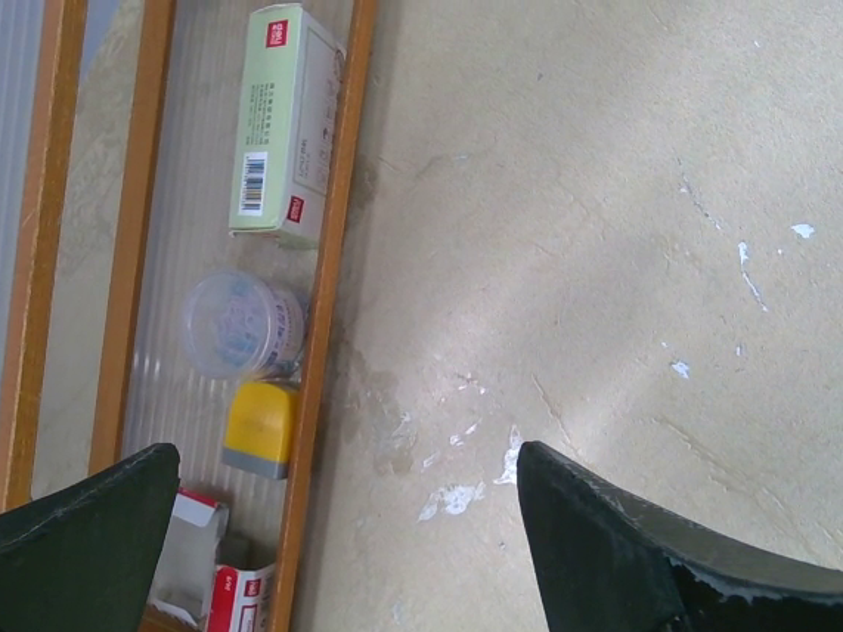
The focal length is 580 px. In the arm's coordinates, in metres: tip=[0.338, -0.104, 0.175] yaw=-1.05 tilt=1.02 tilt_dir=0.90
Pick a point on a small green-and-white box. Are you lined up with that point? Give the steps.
Small green-and-white box: at (293, 67)
Where the gripper would land if lowered straight down: (523, 431)
Offset right in the image ≈ -0.091 m
Offset up in the image ≈ 0.180 m
Image right, in the arm's axes = (cos(yaw), sin(yaw)) = (cos(-1.05), sin(-1.05)) = (0.498, -0.867)
Image up, in the arm's axes = (-sin(yaw), cos(yaw)) = (0.867, 0.498)
Move = offset right × image right + offset up × image up = -0.091 × (0.498, -0.867) + 0.180 × (0.867, 0.498) = (0.111, 0.169) m
Target = tip + move = (0.338, -0.104) + (0.111, 0.169) = (0.449, 0.065) m
Distance to move = √(0.111² + 0.169²) = 0.202 m
Lined up (within 0.02 m)? 0.202 ≥ 0.02, so no
